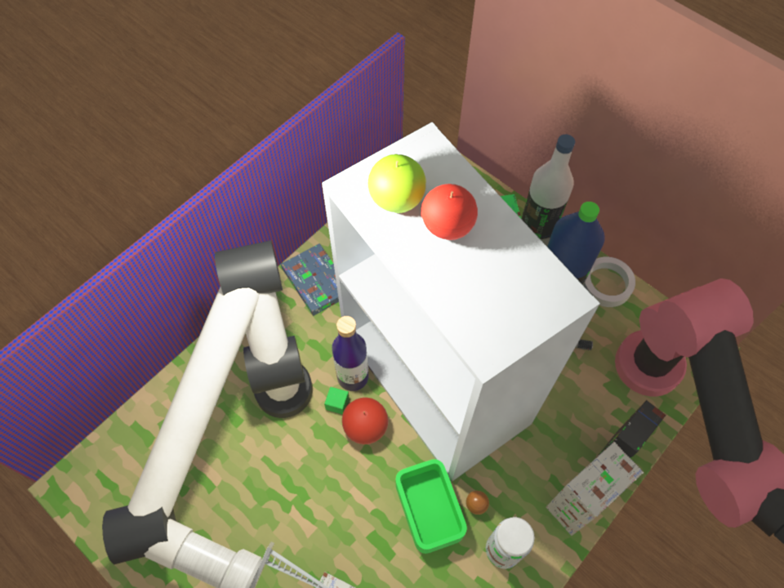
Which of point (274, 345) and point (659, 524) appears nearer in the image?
point (274, 345)

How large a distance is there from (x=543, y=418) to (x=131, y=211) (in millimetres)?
1768

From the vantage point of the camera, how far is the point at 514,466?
1304 millimetres

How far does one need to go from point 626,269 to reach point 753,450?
484 mm

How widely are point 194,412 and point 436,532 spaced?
0.462 meters

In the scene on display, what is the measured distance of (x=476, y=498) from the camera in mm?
1239

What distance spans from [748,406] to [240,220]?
0.960 metres

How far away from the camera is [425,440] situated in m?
1.313

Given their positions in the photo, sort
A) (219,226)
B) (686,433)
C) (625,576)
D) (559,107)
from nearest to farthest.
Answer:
(219,226)
(559,107)
(625,576)
(686,433)

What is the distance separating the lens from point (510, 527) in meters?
1.116

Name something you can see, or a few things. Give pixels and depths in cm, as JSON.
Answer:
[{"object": "tray", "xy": [430, 505], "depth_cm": 126.9}]

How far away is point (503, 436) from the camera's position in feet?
4.106

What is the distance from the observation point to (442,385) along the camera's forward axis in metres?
1.107

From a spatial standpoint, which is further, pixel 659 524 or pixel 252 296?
pixel 659 524

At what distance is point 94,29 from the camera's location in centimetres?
295.1

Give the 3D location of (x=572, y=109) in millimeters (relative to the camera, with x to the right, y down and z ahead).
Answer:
(367, -374, 1482)

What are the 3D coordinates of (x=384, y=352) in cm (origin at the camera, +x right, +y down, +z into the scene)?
(-1.5, 11.1, 139.1)

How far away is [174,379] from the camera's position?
1379 millimetres
